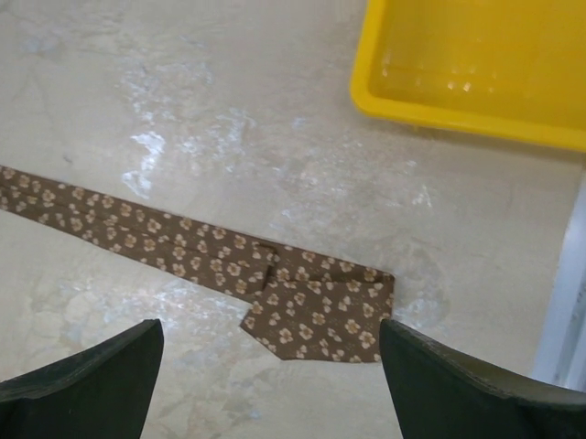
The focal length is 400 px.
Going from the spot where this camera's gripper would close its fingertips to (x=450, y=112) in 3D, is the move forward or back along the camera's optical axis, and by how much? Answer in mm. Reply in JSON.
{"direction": "forward", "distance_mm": 109}

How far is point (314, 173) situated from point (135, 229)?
0.17 metres

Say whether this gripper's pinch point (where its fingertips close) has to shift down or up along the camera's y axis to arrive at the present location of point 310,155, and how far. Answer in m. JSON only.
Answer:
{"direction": "up", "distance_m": 0.090}

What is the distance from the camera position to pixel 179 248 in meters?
0.35

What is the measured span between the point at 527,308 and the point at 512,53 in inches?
7.63

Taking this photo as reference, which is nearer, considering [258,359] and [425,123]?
[425,123]

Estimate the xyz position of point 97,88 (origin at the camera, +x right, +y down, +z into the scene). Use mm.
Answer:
(-181, -122, 359)

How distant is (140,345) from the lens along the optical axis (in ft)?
0.39

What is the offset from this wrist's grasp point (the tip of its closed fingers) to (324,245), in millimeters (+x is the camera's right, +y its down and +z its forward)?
(35, -16, 189)

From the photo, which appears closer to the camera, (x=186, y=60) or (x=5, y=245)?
(x=186, y=60)

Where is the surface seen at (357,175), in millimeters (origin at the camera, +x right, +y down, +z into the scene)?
(52, -36, 327)

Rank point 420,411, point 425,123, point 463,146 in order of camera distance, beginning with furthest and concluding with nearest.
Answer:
point 463,146 → point 425,123 → point 420,411

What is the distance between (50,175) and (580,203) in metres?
0.46

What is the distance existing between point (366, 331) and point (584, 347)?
171mm

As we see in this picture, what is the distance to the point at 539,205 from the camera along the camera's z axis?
307 millimetres

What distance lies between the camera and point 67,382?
0.256ft

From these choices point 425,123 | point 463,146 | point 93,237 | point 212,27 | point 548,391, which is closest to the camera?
point 548,391

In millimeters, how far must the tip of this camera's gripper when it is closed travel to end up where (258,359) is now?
223

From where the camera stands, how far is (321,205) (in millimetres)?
333

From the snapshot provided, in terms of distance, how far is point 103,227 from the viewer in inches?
14.22

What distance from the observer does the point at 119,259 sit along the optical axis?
14.42 inches

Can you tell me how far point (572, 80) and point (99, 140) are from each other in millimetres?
390

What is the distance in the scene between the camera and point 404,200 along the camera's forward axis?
12.68 inches

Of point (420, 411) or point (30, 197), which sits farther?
point (30, 197)

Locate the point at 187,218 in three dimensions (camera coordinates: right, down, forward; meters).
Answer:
(-0.095, -0.001, 0.350)

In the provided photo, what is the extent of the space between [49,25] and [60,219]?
0.602ft

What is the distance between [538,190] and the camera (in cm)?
30.6
